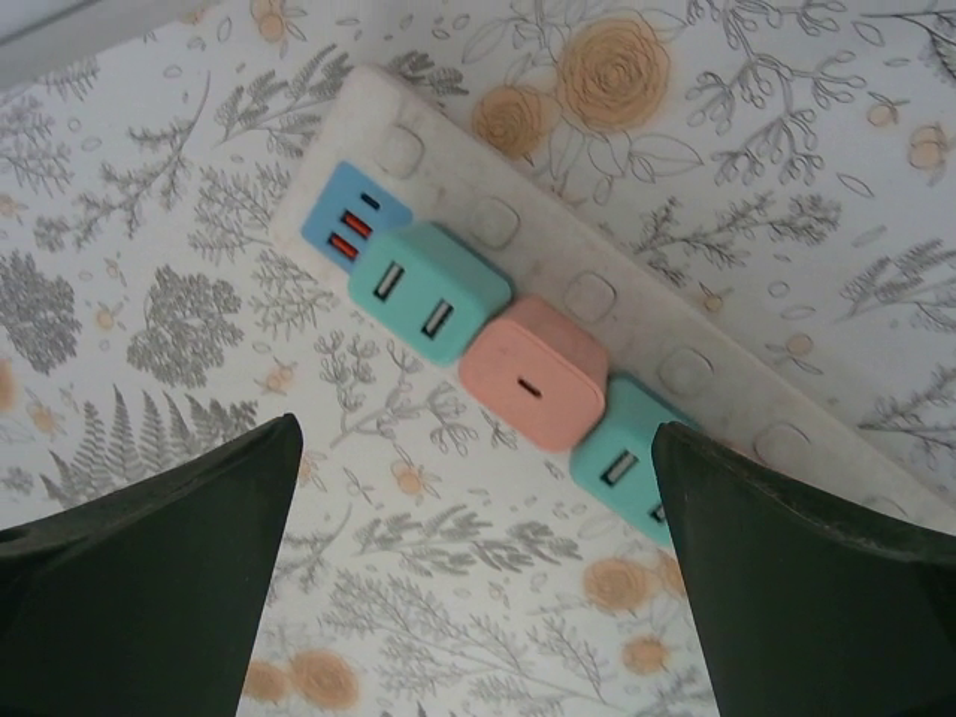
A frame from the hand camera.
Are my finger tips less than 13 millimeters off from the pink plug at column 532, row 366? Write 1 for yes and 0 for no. 0
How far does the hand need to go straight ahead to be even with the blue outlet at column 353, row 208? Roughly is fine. Approximately 98 millimeters
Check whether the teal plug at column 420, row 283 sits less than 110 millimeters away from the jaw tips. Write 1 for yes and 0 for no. 1
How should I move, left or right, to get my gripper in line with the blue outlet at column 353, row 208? Left
